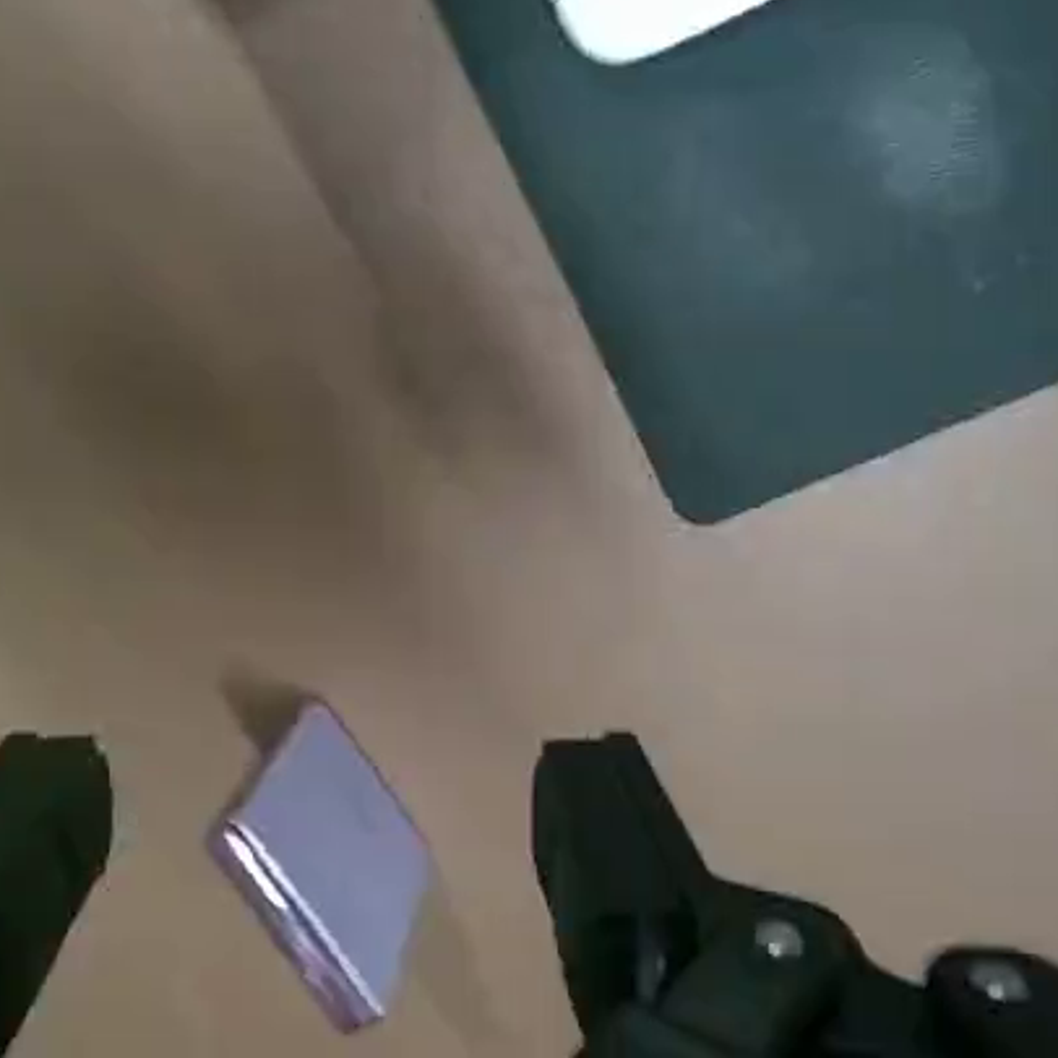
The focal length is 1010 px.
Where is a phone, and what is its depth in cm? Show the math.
Pixel: (329, 858)
Edges: (258, 761), (402, 962)
Size in the image = √((402 - 258)² + (962 - 761)²) = 247 px
Actual size ≈ 7.8 cm
Distance from the camera = focal length · actual size / size in the image = 1010 · 7.8 / 247 = 31.9 cm
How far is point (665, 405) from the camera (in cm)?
32.3
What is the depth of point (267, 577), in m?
0.36
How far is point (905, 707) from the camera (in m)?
0.33
